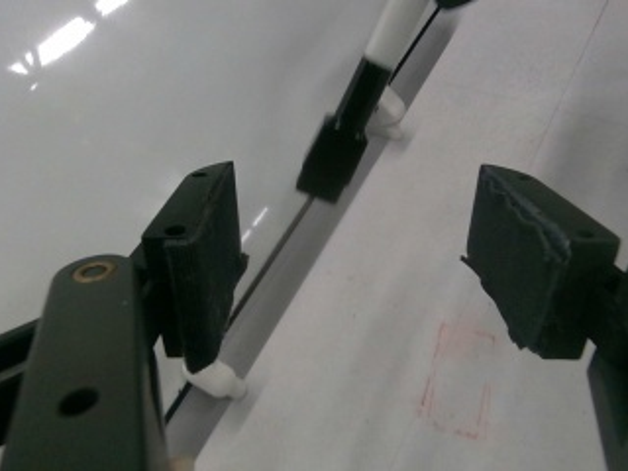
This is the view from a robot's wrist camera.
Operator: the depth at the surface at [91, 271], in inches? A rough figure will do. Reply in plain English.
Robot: The surface at [91, 271] appears at a camera distance of 3 inches.
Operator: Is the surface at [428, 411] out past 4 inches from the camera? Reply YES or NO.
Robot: YES
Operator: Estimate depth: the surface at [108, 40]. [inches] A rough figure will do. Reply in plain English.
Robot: In camera coordinates, the surface at [108, 40] has a depth of 7 inches.
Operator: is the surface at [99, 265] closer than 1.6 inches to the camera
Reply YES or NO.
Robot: NO
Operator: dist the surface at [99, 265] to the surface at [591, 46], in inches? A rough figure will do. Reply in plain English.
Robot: The distance of the surface at [99, 265] from the surface at [591, 46] is about 13 inches.
